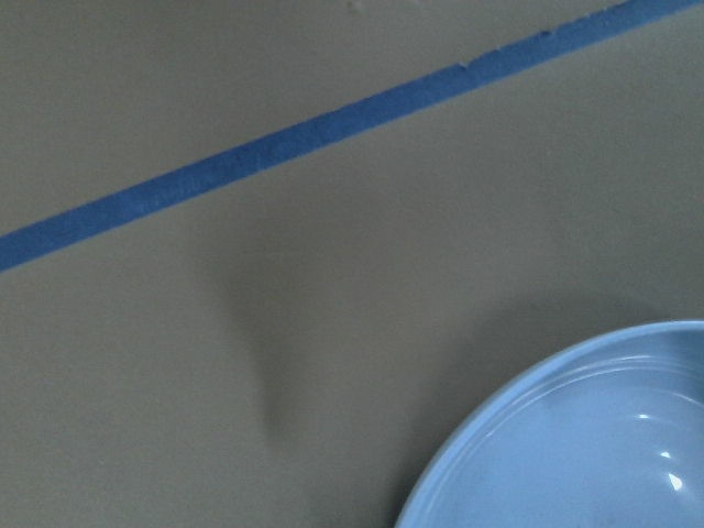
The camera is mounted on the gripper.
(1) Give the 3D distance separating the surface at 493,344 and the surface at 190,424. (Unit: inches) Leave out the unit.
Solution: 4
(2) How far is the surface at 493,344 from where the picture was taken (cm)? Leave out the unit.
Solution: 18
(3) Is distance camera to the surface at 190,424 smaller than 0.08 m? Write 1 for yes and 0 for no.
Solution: 0
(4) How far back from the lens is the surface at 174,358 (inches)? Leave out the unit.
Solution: 7
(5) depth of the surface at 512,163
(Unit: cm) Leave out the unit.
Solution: 18
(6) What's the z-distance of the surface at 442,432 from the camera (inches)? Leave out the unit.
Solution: 7
